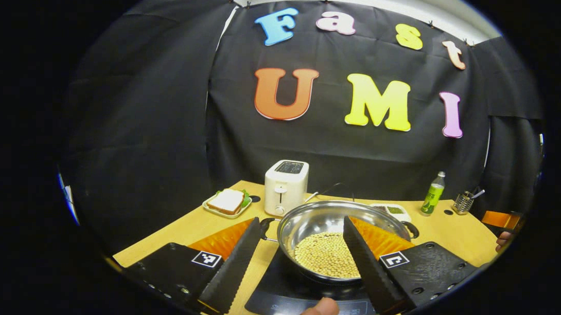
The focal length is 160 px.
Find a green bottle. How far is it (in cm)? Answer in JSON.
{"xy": [437, 188], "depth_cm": 43.7}
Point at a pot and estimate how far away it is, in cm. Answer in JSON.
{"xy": [315, 218], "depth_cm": 36.1}
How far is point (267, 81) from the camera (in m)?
0.715
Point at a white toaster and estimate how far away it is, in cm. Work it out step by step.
Pixel: (285, 177)
Endpoints: (264, 186), (306, 189)
Apparent span = sqrt((306 - 264)^2 + (189 - 186)^2) = 42 px
Actual span ≈ 12.6 cm
Depth = focal length * actual span / apparent span = 160 * 12.6 / 42 = 48.0 cm
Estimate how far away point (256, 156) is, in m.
0.767
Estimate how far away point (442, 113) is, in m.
0.607
